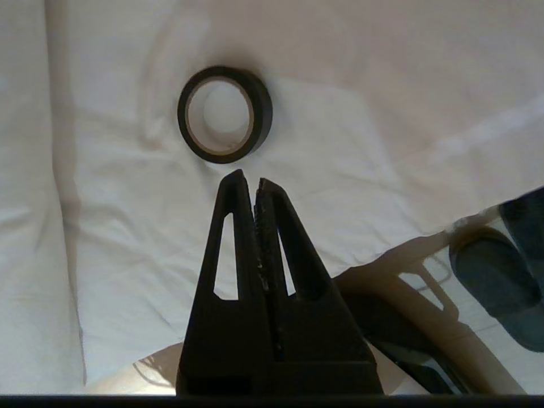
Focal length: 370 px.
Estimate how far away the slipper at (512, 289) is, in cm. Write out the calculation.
True size ≈ 9.8 cm
Endpoints: (486, 311), (530, 275)
Size in pixels = √((530 - 486)² + (311 - 275)²) = 57 px
Depth = focal length × true size / size in pixels = 370 × 9.8 / 57 = 63.6 cm
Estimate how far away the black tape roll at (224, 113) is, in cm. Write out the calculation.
True size ≈ 5.7 cm
Endpoints: (215, 162), (233, 68)
Size in pixels = √((233 - 215)² + (162 - 68)²) = 96 px
Depth = focal length × true size / size in pixels = 370 × 5.7 / 96 = 22.0 cm
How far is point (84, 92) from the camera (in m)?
0.259
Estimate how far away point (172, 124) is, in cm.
24.6
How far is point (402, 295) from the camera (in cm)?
73.0
